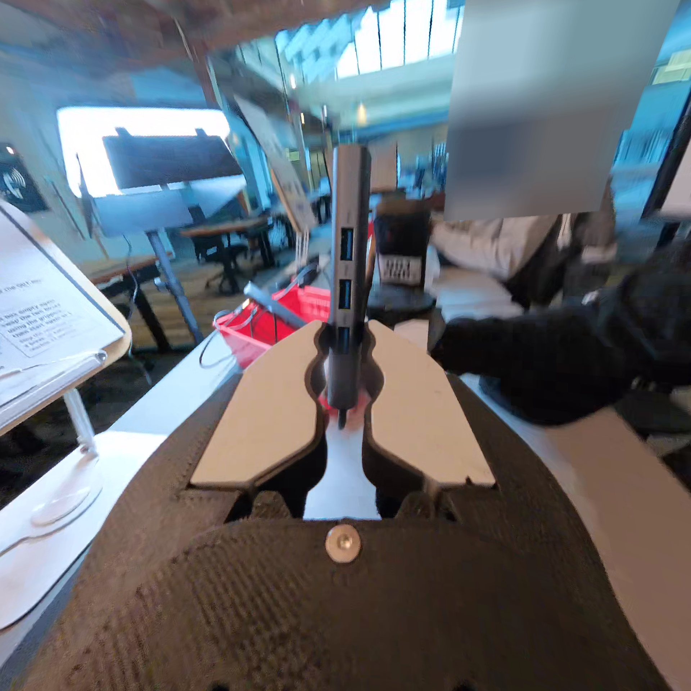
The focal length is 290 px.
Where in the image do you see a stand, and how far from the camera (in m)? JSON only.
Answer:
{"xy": [45, 317], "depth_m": 0.336}

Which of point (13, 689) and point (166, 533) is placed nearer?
point (166, 533)

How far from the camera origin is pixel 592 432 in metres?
0.35

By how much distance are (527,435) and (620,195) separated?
4.66 metres

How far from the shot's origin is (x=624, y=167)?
137.73 inches

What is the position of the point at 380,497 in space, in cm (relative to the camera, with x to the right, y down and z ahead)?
(3.8, 16.5, 31.5)

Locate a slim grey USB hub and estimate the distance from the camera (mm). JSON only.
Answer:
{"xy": [347, 243], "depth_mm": 113}

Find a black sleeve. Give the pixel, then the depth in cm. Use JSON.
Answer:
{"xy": [560, 355], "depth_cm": 37.9}

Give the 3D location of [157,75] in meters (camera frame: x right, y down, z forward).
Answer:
(-3.108, -4.473, 4.801)

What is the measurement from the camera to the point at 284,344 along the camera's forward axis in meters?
0.11

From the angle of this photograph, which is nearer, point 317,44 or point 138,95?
point 138,95

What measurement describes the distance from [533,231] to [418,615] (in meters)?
1.02

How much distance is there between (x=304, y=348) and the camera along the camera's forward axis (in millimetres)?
106

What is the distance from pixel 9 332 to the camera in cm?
30.6

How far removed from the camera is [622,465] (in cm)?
31.0

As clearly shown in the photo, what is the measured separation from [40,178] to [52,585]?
18.719 feet

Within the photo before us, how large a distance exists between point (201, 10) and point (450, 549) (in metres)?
6.16

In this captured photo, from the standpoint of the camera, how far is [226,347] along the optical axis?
2.264 ft

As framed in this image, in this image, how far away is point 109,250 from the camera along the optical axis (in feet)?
14.84
